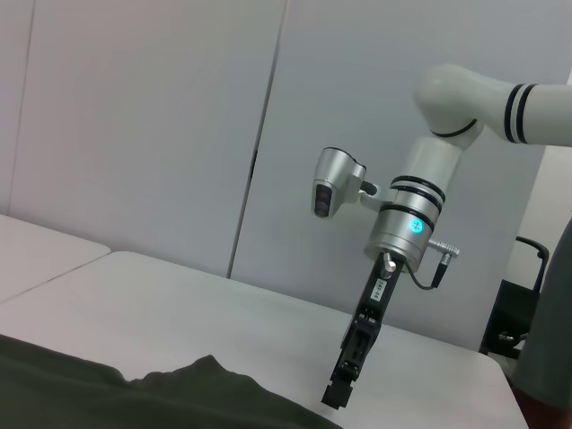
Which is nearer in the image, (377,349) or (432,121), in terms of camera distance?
(432,121)

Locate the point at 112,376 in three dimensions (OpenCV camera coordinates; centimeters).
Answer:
(-15.6, 14.6, 49.3)

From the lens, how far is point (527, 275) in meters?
2.460

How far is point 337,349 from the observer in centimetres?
67.4

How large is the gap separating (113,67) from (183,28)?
0.121 m

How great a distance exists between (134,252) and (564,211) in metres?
2.139

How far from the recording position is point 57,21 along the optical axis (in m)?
0.802

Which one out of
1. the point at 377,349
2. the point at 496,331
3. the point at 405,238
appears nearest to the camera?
the point at 405,238

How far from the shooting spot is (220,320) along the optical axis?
2.227 ft

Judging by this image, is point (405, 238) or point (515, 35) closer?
point (405, 238)

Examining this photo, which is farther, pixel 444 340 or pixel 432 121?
pixel 444 340

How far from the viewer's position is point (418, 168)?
1.757 ft

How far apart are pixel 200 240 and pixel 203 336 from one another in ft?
0.759

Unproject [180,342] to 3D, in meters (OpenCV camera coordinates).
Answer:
(-0.115, 0.141, 0.600)

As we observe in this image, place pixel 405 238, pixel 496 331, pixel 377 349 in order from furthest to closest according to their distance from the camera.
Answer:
1. pixel 496 331
2. pixel 377 349
3. pixel 405 238

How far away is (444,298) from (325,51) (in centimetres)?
38.7

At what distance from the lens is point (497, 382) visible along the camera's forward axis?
68.7 centimetres

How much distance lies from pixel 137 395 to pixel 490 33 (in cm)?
60.4

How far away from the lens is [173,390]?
19.51 inches

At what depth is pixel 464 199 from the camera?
764 millimetres

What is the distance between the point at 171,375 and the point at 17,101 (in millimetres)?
547

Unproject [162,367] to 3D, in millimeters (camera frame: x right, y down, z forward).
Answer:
(-122, 151, 541)

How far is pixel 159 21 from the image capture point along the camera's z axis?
0.778 metres
